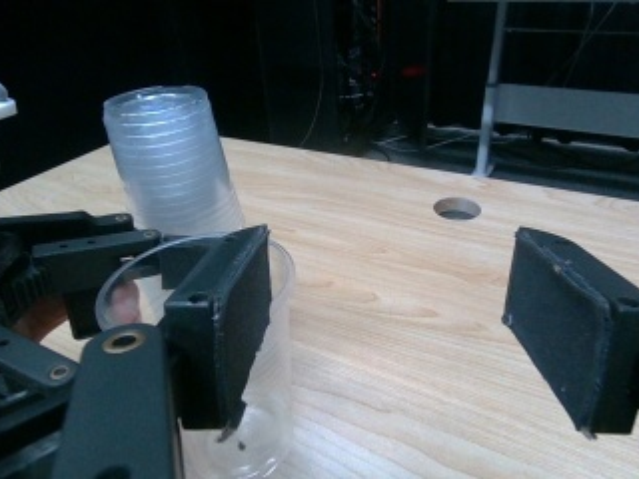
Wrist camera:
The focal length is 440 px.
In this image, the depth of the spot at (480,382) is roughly 277 millimeters.
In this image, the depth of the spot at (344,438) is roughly 255 millimeters.
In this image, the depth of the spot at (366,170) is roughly 554 millimeters.
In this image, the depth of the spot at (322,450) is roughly 250 millimeters.
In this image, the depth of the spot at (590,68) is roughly 1634 millimeters.
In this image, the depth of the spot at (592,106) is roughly 1443 millimeters.
